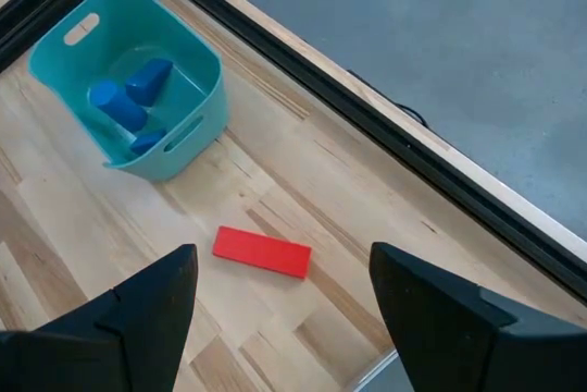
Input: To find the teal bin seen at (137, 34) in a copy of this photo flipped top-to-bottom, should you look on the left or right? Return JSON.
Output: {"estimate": "left"}
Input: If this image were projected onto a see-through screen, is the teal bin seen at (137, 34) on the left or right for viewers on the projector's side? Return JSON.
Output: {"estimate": "left"}
